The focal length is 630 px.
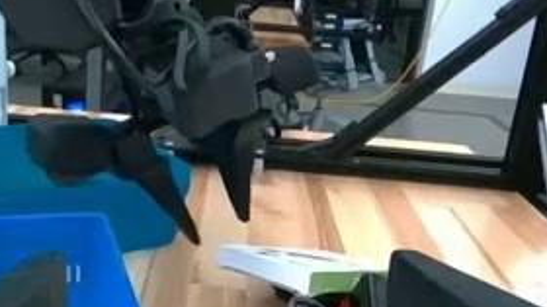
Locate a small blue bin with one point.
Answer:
(100, 286)

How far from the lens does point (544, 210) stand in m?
0.772

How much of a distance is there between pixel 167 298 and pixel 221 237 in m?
0.123

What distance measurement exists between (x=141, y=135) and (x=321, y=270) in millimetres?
143

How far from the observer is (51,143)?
1.158 ft

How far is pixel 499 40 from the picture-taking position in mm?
746

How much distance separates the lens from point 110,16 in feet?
0.980

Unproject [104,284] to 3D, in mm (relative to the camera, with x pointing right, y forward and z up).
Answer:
(-119, 431, -92)

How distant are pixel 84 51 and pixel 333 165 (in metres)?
0.518

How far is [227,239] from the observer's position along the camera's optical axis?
57.6 centimetres

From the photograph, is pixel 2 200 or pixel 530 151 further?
pixel 530 151

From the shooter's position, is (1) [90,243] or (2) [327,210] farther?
(2) [327,210]

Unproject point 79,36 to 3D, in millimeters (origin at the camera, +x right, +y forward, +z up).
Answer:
(-94, 298, 57)

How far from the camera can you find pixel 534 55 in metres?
0.758

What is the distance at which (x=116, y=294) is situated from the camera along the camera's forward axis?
1.280 feet

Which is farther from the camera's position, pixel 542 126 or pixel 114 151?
pixel 542 126

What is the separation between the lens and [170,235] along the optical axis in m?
0.548

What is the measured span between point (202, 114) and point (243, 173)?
0.092m
